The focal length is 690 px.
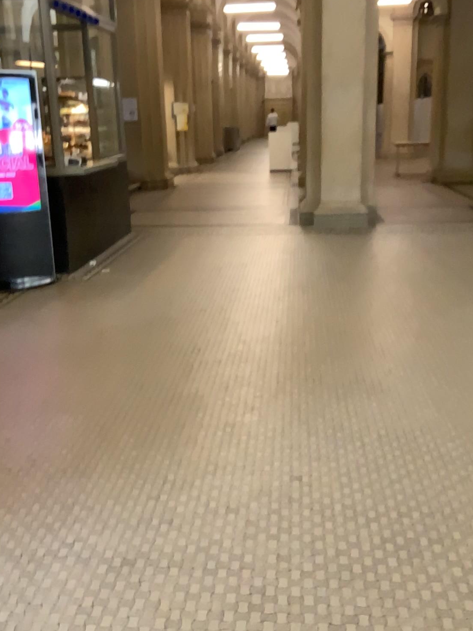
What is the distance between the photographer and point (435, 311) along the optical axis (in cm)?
488

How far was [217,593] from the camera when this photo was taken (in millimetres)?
2143

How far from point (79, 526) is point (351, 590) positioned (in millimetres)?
992

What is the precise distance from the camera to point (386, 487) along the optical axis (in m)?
2.70

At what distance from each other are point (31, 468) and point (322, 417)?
1.35m

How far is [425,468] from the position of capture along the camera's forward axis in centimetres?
284

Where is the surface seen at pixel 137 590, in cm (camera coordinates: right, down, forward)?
(-31, 85, 217)

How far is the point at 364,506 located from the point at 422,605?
0.54 m

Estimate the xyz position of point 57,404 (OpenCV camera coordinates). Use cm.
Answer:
(-92, 45, 355)

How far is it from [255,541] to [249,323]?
2.47 m

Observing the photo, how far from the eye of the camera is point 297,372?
3.90 meters

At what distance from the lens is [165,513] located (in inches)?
101

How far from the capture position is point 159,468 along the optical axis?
289cm

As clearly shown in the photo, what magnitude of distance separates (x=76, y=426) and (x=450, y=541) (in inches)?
69.5

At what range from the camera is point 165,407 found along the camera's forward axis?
3.48m

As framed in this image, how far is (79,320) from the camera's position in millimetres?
4961

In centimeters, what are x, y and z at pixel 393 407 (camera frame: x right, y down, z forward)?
(77, 45, 342)
